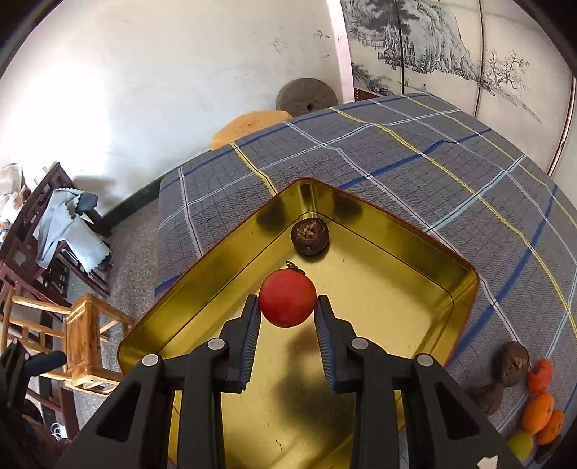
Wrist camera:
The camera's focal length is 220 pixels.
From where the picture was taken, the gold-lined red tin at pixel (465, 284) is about 0.122 m away.
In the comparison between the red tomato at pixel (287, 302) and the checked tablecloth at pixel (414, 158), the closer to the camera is the red tomato.
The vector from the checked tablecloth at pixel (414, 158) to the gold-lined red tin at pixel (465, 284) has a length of 0.208 m.
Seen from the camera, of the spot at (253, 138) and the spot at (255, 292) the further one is the spot at (253, 138).
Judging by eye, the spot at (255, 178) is 0.284 m from the camera.
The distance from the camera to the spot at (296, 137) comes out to 0.338 m.
